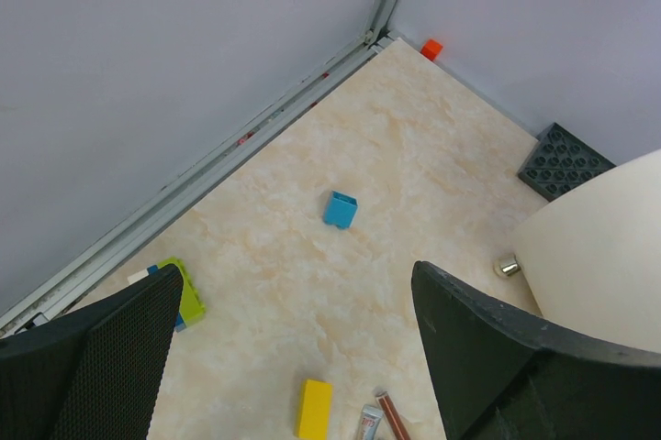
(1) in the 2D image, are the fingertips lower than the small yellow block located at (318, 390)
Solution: No.
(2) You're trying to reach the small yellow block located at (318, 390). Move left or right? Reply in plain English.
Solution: Right, judging by the image.
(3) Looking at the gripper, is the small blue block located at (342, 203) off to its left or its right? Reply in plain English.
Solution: The small blue block located at (342, 203)? right.
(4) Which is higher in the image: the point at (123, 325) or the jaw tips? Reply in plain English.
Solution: The jaw tips are higher in the image.
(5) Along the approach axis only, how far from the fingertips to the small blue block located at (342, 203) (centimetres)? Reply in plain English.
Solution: Still 22.1 cm.
